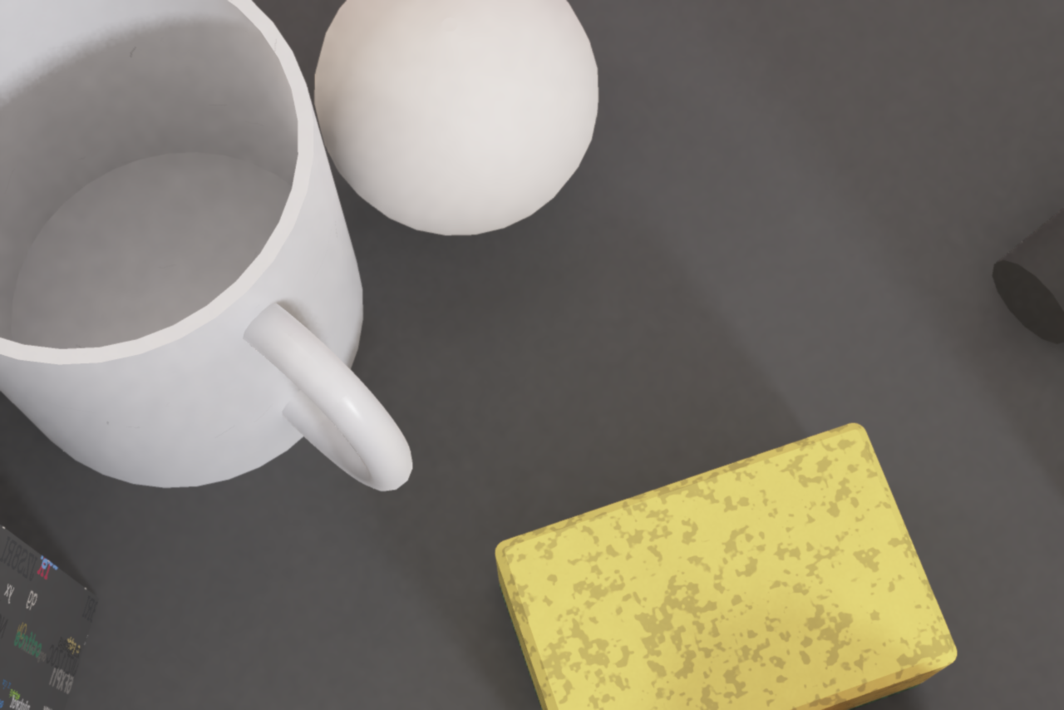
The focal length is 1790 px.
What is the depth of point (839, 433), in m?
0.388
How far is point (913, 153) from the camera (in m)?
0.452
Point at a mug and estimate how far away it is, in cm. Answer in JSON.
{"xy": [161, 228], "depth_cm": 44.3}
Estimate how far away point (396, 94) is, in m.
0.391
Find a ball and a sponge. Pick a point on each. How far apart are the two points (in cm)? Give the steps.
Ball: at (456, 107), depth: about 38.9 cm
Sponge: at (731, 591), depth: about 37.8 cm
Offset in the image plane: about 11.9 cm
Depth offset = 38.9 - 37.8 = 1.1 cm
Total distance = sqrt(offset in the image plane^2 + depth offset^2) = sqrt(11.9^2 + 1.1^2) = 12.0 cm
